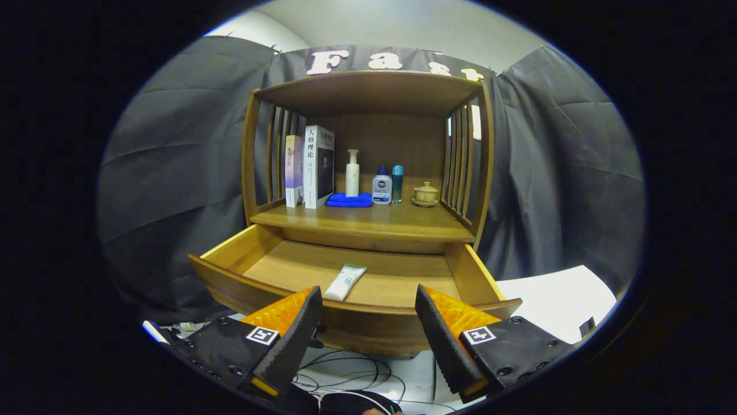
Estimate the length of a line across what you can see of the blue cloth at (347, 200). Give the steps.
Physical span ≈ 12.9 cm
Edges: (328, 200), (372, 200)
Span in pixels = 372 − 328 = 44 px
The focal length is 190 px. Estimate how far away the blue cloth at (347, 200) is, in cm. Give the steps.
Distance = focal length × physical span / span in pixels = 190 × 12.9 / 44 = 55.7 cm
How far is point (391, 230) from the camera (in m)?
0.376
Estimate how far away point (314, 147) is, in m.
0.464
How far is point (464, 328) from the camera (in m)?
0.075
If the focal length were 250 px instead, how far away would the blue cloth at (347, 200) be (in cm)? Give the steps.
Distance = focal length × physical span / span in pixels = 250 × 12.9 / 44 = 73.3 cm
